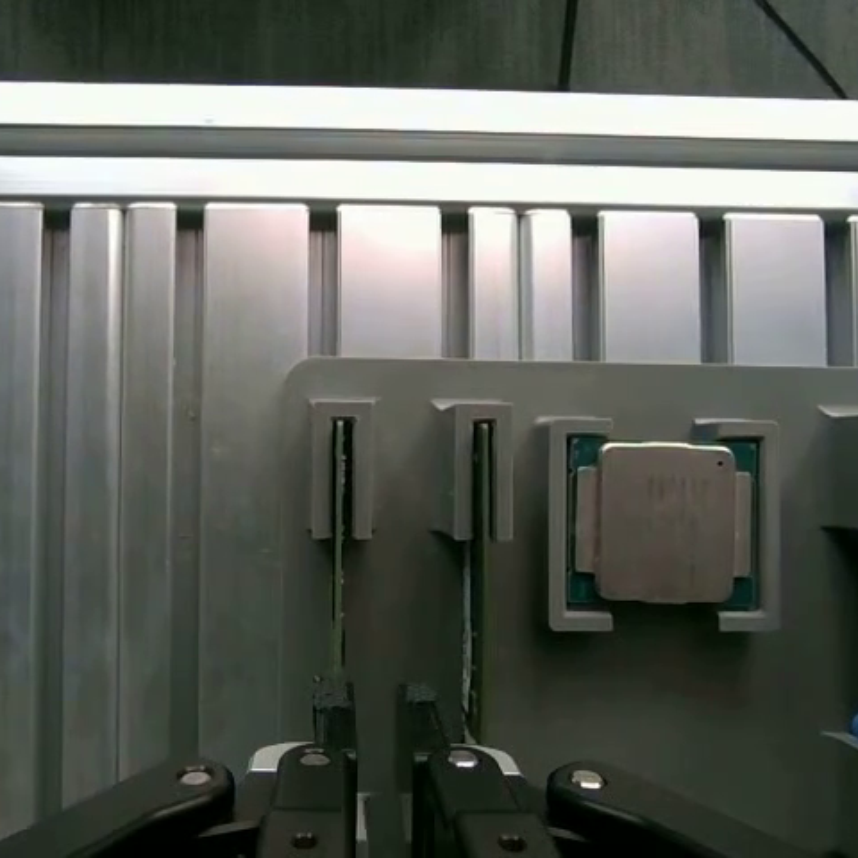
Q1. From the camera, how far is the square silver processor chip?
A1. 7.4 inches.

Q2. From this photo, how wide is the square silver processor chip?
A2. 1.5 inches.

